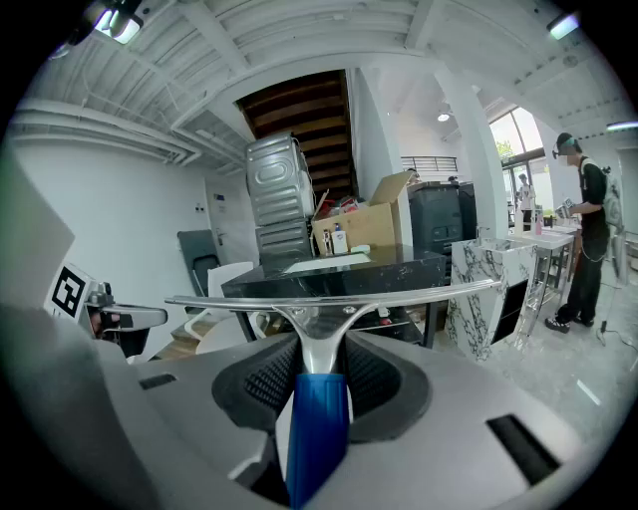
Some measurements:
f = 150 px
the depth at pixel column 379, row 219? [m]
About 0.971 metres
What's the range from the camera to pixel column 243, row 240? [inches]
About 127.9 inches
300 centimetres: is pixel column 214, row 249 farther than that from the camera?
No
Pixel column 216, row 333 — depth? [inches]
About 40.6 inches
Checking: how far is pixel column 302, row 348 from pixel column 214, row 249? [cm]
About 281.3 centimetres
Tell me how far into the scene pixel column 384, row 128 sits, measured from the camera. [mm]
About 1046 millimetres
